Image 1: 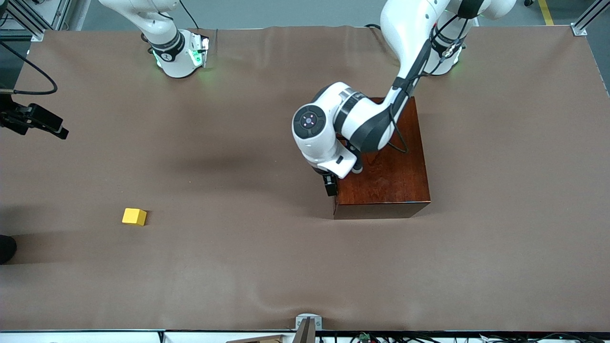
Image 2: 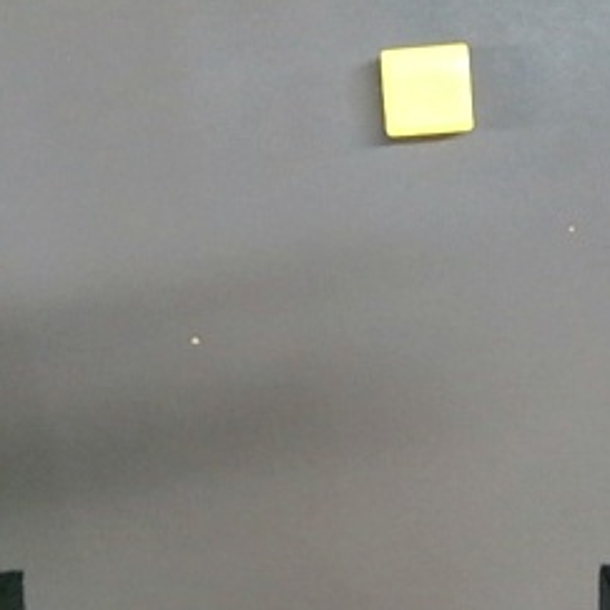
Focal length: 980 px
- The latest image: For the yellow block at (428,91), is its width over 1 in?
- Yep
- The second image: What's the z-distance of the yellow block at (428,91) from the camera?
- 21.8 in
